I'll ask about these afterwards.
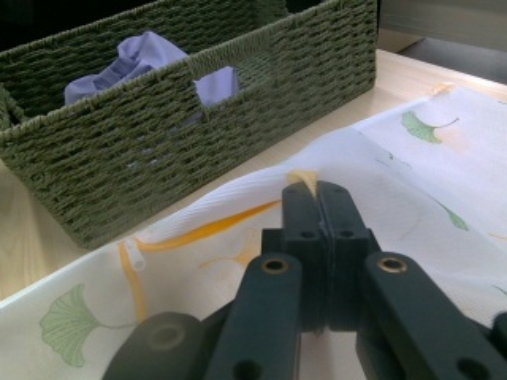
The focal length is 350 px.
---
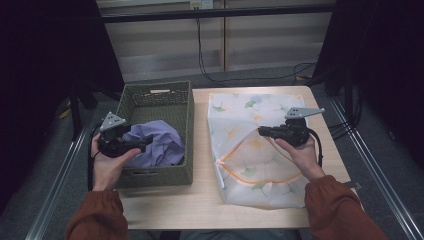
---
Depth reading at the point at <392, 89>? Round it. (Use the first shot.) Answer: About 16 in
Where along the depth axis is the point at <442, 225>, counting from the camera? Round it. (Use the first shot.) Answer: About 9 in
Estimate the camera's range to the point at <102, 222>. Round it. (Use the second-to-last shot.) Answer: About 12 in
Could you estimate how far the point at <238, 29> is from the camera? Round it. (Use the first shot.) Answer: About 22 in
